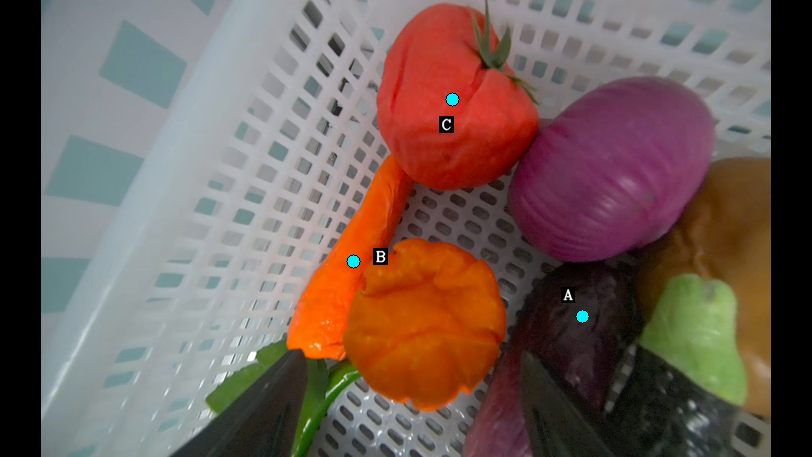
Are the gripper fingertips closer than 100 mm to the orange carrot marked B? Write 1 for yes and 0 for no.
1
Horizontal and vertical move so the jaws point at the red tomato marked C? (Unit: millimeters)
right: 17 mm, up: 83 mm
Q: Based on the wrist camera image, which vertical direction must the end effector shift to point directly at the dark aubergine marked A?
up
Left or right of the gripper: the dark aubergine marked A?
right
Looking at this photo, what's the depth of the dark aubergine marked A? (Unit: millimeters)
101 mm
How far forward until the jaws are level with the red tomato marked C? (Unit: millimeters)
43 mm
